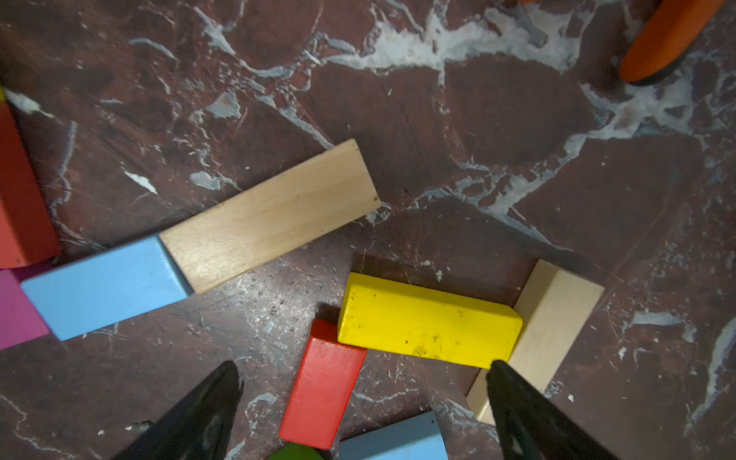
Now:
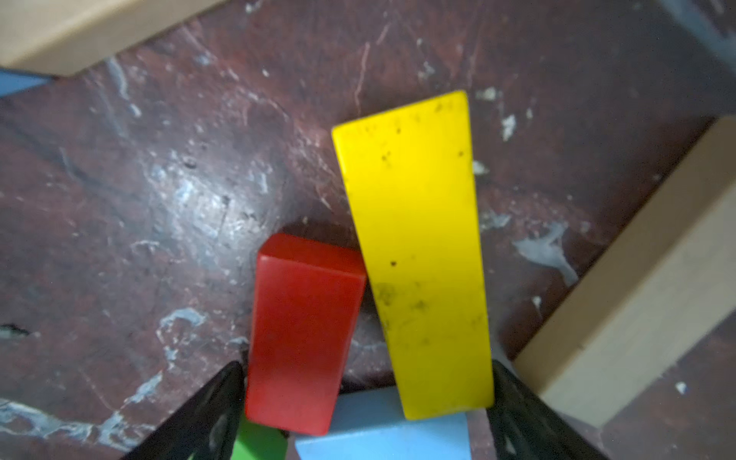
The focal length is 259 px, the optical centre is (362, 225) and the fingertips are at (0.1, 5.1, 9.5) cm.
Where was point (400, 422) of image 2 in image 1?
[408, 444]
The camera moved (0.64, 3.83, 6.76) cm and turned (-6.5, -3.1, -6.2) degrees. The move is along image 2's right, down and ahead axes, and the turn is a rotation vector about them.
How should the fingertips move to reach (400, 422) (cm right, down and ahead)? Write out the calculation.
In image 1: (408, 444)
Lens distortion: small, but non-square pixels can throw off triangulation
Depth ≈ 8.7 cm
Right of the camera ≈ 1.3 cm
Down from the camera ≈ 6.2 cm
Offset = (right, down, depth) - fingertips = (1.3, 6.2, 8.7) - (0.1, 5.1, 9.5) = (1.2, 1.1, -0.8) cm
Between the fingers? yes
